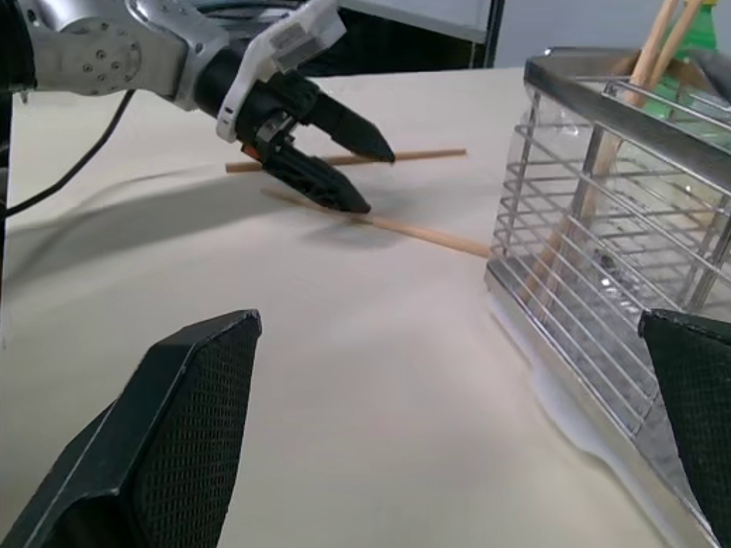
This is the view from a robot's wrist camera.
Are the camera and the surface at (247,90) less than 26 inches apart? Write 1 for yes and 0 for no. 1
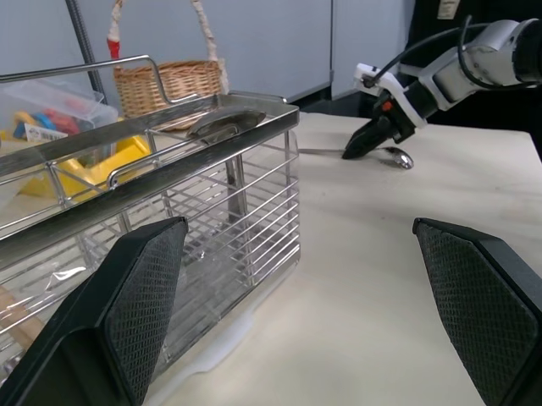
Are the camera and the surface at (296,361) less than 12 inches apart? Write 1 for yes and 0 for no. 1
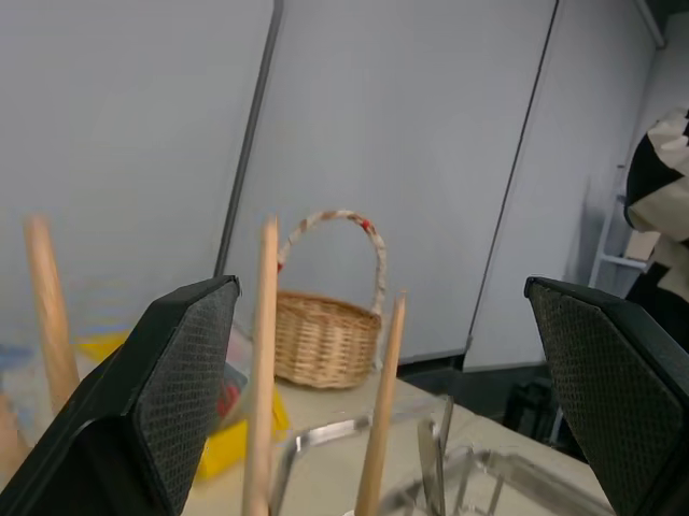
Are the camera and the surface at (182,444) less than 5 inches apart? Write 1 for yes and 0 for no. 1
